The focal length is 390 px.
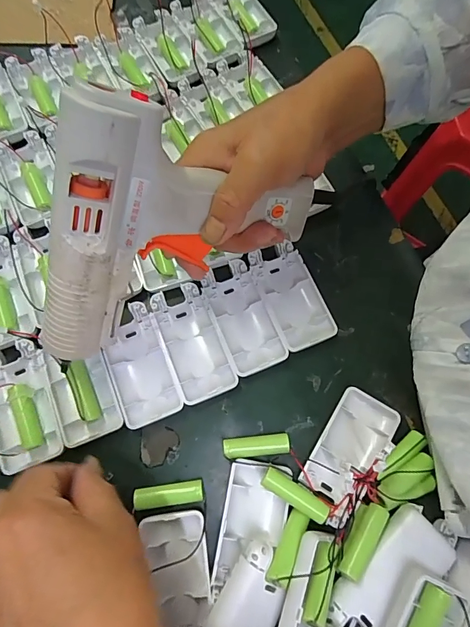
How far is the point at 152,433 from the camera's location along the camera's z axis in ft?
1.005

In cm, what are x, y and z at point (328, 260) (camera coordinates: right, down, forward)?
(8.5, -4.8, 35.3)

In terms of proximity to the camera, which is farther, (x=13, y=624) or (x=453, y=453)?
(x=453, y=453)

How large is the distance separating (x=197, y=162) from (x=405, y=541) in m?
0.283

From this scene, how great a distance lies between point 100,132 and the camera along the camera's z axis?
190mm

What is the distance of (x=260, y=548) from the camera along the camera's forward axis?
0.256m

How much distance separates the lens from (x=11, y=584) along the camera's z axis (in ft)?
0.529

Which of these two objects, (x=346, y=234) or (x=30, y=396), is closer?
(x=30, y=396)

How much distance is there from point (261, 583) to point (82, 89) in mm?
300

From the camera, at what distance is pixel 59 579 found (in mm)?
160

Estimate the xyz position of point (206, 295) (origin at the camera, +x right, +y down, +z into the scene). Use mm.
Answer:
(-24, -15, 326)

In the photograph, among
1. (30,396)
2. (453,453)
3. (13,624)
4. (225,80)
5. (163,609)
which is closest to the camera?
(13,624)

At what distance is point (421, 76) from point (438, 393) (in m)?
0.213

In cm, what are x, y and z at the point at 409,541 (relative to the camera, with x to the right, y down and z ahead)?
(11.7, 15.3, 25.8)

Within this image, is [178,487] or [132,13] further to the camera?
[132,13]

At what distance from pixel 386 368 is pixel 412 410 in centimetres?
3.8

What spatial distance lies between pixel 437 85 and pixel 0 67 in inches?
15.48

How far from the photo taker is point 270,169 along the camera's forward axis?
0.749ft

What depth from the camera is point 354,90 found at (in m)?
0.245

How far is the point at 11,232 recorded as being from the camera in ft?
1.111

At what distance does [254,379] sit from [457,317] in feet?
0.510

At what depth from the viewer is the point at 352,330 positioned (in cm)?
33.1

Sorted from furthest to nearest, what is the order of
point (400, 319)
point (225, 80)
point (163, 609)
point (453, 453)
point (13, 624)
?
point (225, 80) > point (400, 319) > point (163, 609) > point (453, 453) > point (13, 624)
